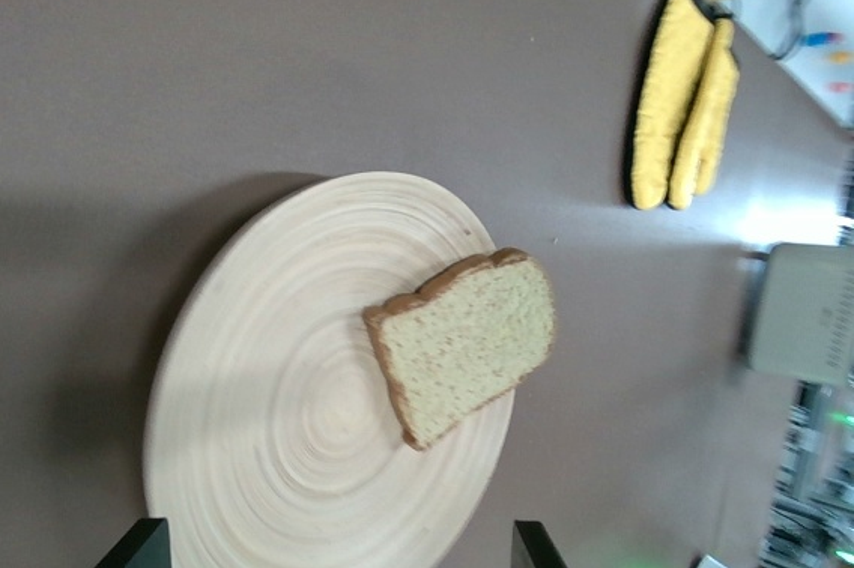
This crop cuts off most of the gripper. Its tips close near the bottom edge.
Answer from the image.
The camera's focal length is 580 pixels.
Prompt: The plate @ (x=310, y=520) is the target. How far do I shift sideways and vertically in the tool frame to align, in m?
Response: Left 0.035 metres, then down 0.080 metres.

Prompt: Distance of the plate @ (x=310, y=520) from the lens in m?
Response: About 0.388 metres.

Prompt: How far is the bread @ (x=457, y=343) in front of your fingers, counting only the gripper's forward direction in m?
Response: About 0.257 metres.

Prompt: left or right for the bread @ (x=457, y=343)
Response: Right.

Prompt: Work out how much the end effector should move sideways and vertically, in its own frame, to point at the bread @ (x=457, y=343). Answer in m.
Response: Right 0.067 metres, then up 0.034 metres.

